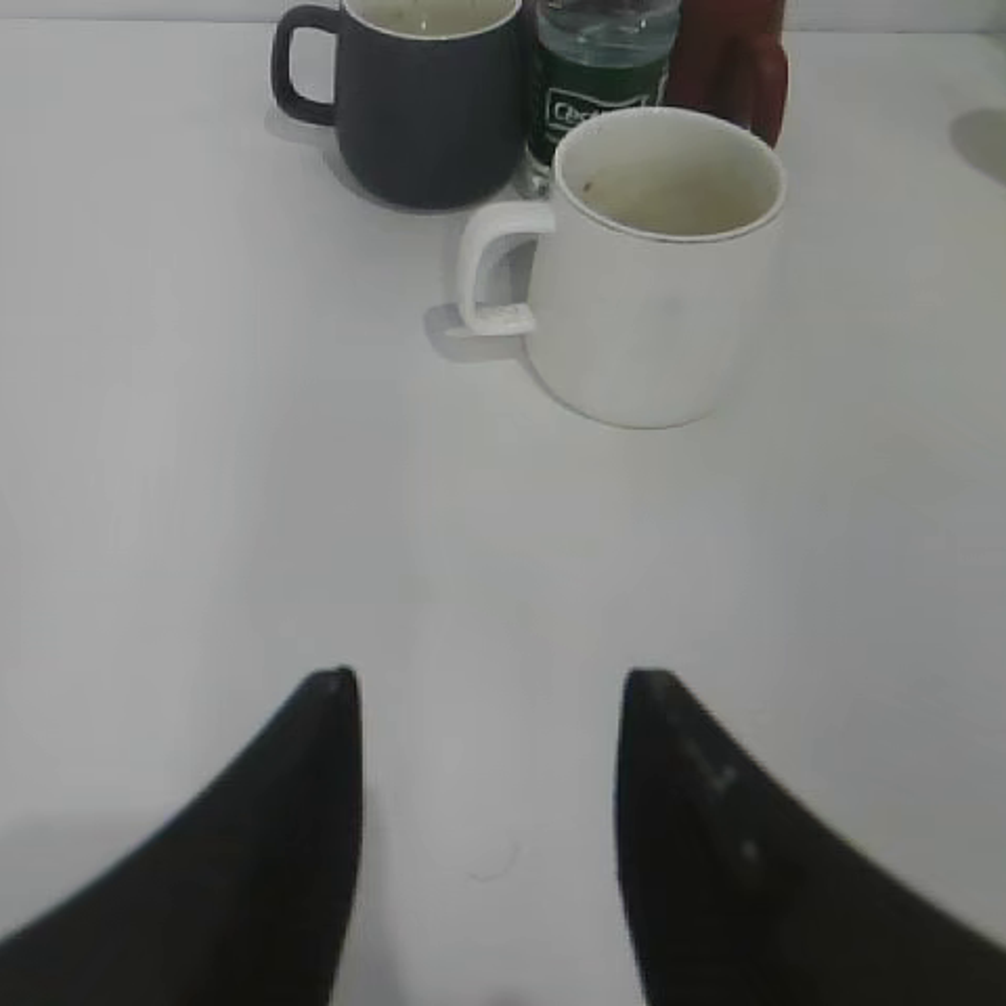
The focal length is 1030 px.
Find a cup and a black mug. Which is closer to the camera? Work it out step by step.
Cup: at (625, 330), depth ≈ 36.2 cm
Black mug: at (426, 116), depth ≈ 44.5 cm
Depths: 36.2 < 44.5
Closer to the camera: cup
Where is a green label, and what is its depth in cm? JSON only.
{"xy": [571, 93], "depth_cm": 43.7}
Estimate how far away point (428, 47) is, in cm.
42.4
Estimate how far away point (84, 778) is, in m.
0.298
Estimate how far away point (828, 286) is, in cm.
45.5
